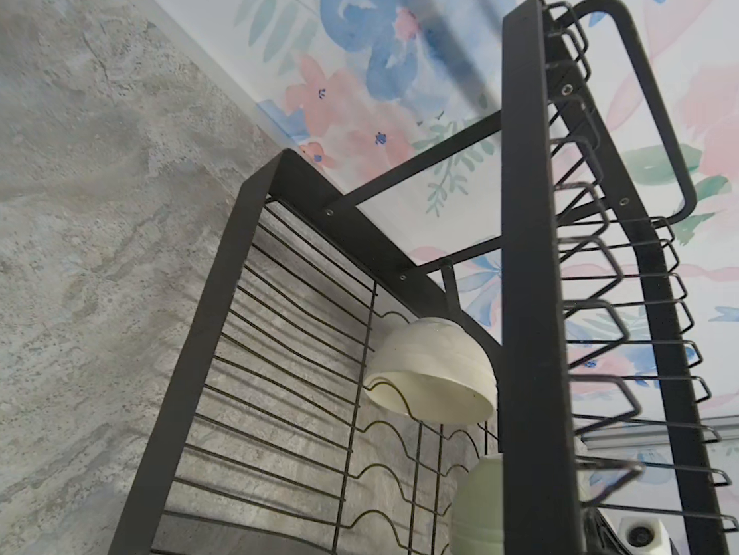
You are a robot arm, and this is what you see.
Is the distance from the camera to the spot at (698, 69) smaller than the distance from the camera to the spot at (441, 504)? True or false?

True

Is the distance from the camera to the spot at (178, 426) smaller than the distance from the camera to the spot at (208, 4)? True or false?

True

Is the distance from the camera to the spot at (295, 367) smaller than the distance from the camera to the spot at (554, 371)? True or false?

False

